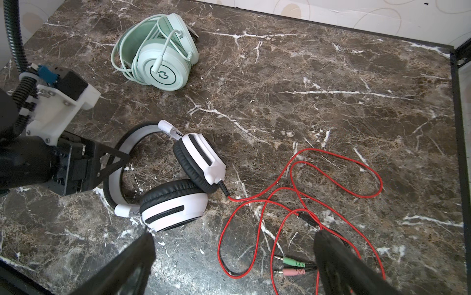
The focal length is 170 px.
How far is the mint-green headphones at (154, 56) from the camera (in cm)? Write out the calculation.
Actual size ≈ 15.6 cm
Edge pixels: (140, 83), (176, 14)
Apparent size = √((176 - 140)² + (83 - 14)²) = 78 px
Distance from the camera = focal length × actual size / apparent size = 170 × 15.6 / 78 = 34.0 cm
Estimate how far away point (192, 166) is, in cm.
24.2
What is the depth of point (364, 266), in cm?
6.7
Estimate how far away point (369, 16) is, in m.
0.419
